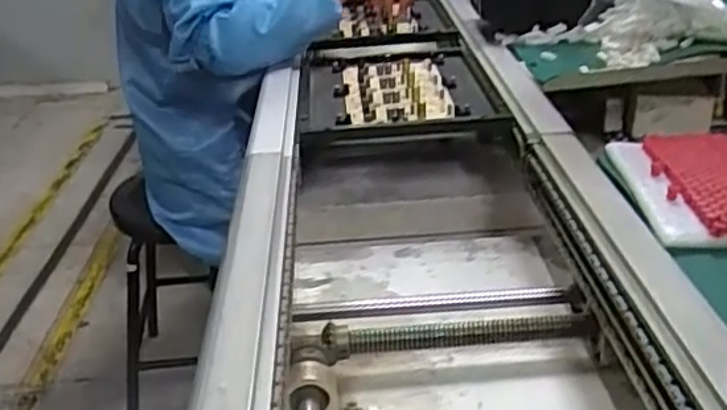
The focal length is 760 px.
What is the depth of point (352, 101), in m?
0.963
